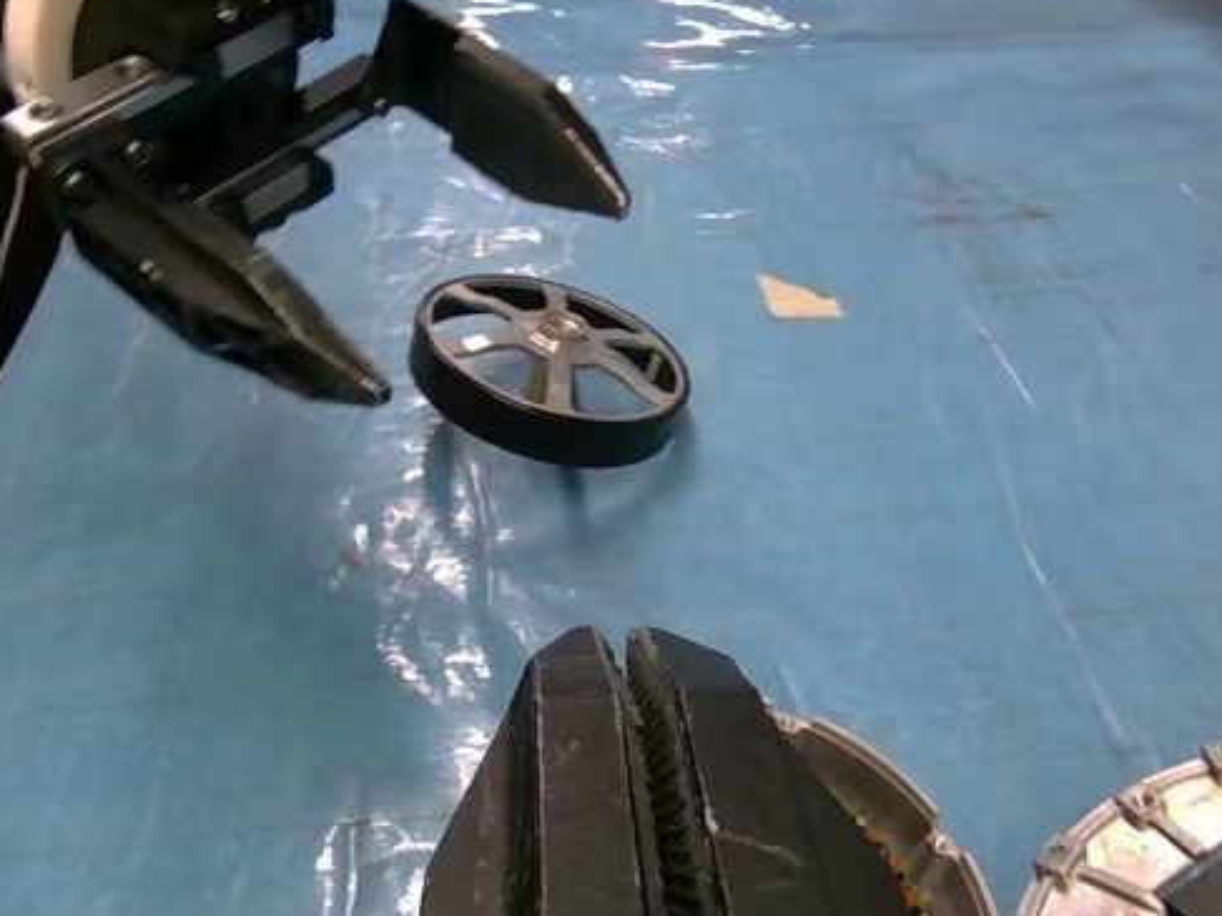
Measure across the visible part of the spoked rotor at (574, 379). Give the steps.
True span ≈ 7.8 cm
Edges: (415, 334), (683, 411)
Apparent span = √((683 − 415)² + (411 − 334)²) = 279 px
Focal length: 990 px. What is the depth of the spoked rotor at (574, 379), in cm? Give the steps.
Depth = focal length × true span / apparent span = 990 × 7.8 / 279 = 27.7 cm
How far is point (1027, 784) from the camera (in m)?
0.217
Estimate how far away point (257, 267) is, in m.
0.174
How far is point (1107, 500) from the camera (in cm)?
27.9
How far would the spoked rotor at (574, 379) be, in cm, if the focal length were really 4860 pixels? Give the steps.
Depth = focal length × true span / apparent span = 4860 × 7.8 / 279 = 135.9 cm
